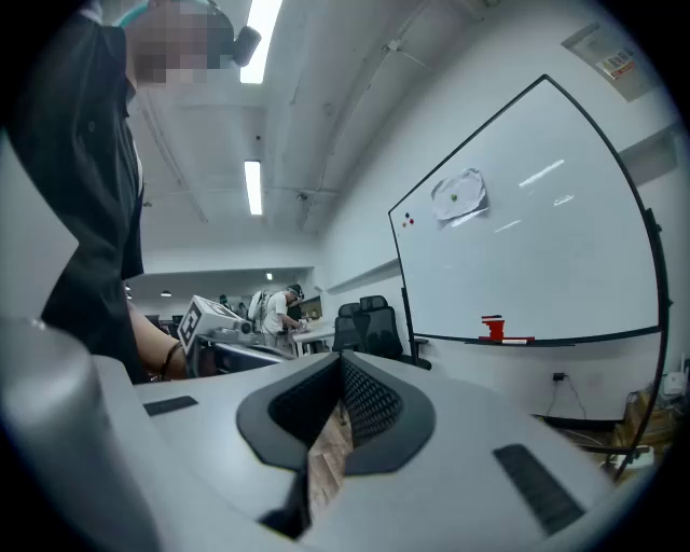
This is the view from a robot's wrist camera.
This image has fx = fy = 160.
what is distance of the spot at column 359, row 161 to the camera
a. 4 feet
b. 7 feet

b

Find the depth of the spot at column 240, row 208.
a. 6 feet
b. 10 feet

b

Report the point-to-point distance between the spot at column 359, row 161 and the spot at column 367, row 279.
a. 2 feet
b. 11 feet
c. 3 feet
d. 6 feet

d

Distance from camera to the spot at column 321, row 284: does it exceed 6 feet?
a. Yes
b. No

a

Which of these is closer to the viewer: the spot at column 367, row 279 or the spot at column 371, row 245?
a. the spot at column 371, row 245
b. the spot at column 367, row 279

a

